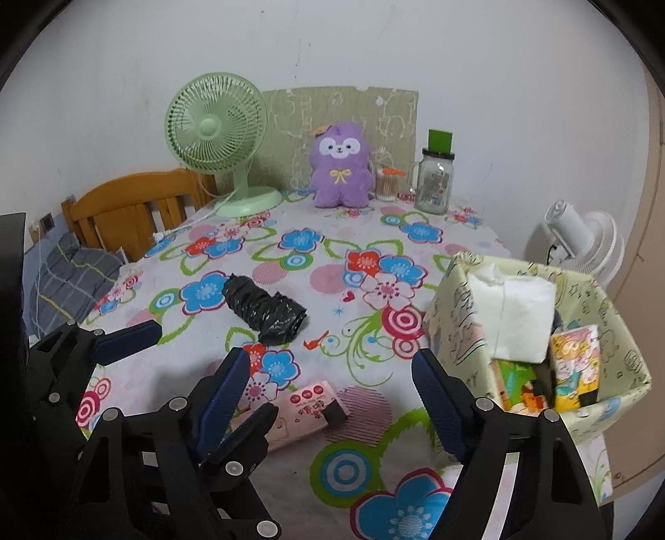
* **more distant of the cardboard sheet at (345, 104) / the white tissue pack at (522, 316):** the cardboard sheet
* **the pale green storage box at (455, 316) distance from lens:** 0.168 m
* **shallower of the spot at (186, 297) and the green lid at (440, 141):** the spot at (186, 297)
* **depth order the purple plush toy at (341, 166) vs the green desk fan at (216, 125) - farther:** the purple plush toy
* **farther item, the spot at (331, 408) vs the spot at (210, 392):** the spot at (331, 408)
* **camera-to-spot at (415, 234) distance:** 0.440 m
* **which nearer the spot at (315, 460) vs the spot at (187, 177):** the spot at (315, 460)
